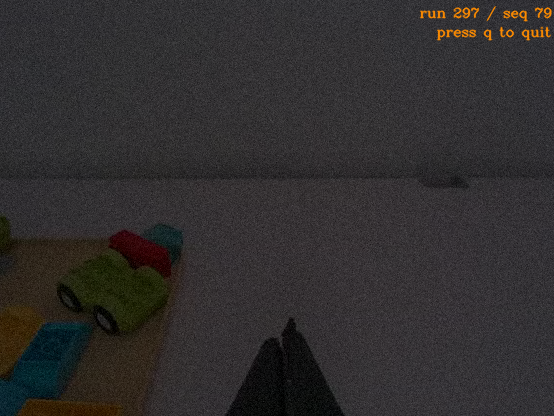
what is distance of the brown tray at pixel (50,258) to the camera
about 16.1 inches
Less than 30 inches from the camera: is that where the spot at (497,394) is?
yes
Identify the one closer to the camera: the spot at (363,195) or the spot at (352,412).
the spot at (352,412)
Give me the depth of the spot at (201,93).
about 21.1 inches
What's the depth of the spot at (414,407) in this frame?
about 10.8 inches
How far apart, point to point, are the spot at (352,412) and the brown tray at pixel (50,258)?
about 13.4 inches
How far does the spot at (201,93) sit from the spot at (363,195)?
about 10.4 inches
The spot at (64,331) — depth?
about 11.8 inches
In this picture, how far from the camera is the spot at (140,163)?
about 23.2 inches
